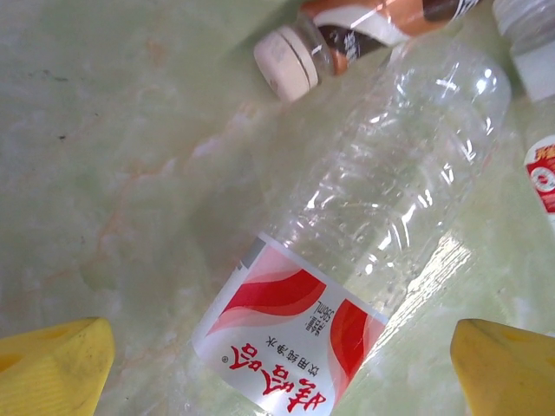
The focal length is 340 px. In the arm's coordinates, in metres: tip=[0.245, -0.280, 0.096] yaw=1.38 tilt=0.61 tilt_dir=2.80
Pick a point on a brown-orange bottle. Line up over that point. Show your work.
Brown-orange bottle: at (364, 26)
Where the gripper would land: (275, 300)
Offset right in the image: about 0.041 m
Offset up in the image: about 0.116 m
Image right, in the arm's axes = (cos(yaw), sin(yaw)) = (cos(1.38), sin(1.38)) = (0.190, 0.982)
Image up, in the arm's axes = (-sin(yaw), cos(yaw)) = (-0.982, 0.190)
Move = offset right * image right + offset up * image up = 0.041 * (0.190, 0.982) + 0.116 * (-0.982, 0.190) = (-0.106, 0.062) m
Goal = tip + move = (0.245, -0.280) + (-0.106, 0.062) = (0.139, -0.218) m
Distance to move = sqrt((-0.106)^2 + 0.062^2) = 0.123 m
Already lined up (within 0.02 m)? 0.123 >= 0.02, so no
